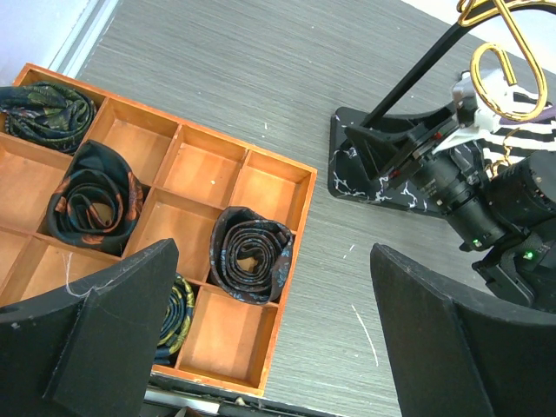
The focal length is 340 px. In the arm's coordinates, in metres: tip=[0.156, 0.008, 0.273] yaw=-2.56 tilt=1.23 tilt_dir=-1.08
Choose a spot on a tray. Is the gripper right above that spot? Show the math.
Tray: at (197, 171)
Spot straight below the gripper: (223, 292)
Offset right in the image ≈ -0.034 m
Offset up in the image ≈ 0.153 m
Image right, in the arm's axes = (cos(yaw), sin(yaw)) = (cos(-2.56), sin(-2.56)) = (-0.836, -0.549)
Image up, in the arm's axes = (-sin(yaw), cos(yaw)) = (0.549, -0.836)
Move = offset right × image right + offset up × image up = -0.034 × (-0.836, -0.549) + 0.153 × (0.549, -0.836) = (0.112, -0.109) m
Goal = tip + move = (0.156, 0.008) + (0.112, -0.109) = (0.268, -0.101) m
Length of the move = √(0.112² + (-0.109)²) = 0.156 m
Lined up (within 0.02 m)? 0.156 ≥ 0.02, so no
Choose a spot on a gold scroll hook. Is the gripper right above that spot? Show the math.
Gold scroll hook: at (478, 82)
Spot straight below the gripper: (223, 292)
Offset right in the image ≈ 0.179 m
Offset up in the image ≈ 0.155 m
Image right, in the arm's axes = (cos(yaw), sin(yaw)) = (cos(-2.56), sin(-2.56)) = (-0.836, -0.549)
Image up, in the arm's axes = (-sin(yaw), cos(yaw)) = (0.549, -0.836)
Move = offset right × image right + offset up × image up = 0.179 × (-0.836, -0.549) + 0.155 × (0.549, -0.836) = (-0.065, -0.228) m
Goal = tip + move = (0.156, 0.008) + (-0.065, -0.228) = (0.091, -0.220) m
Length of the move = √((-0.065)² + (-0.228)²) = 0.237 m
Lined up (within 0.02 m)? 0.237 ≥ 0.02, so no
